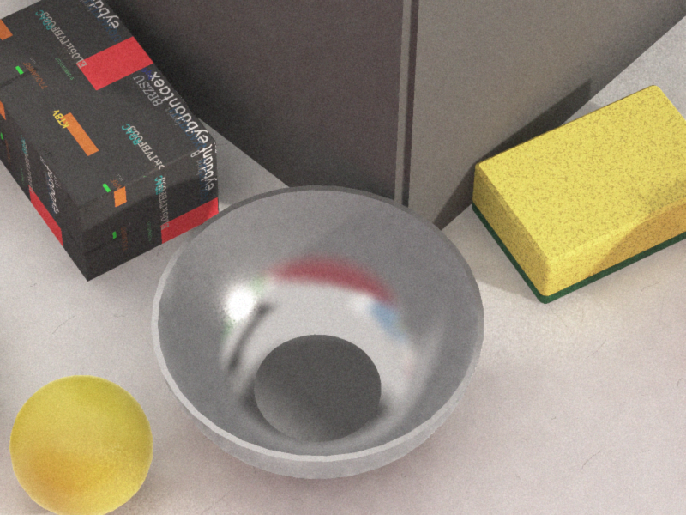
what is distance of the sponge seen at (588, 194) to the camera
approx. 1.34 m
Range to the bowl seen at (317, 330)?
approx. 1.33 m
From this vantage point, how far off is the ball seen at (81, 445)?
approx. 1.22 m
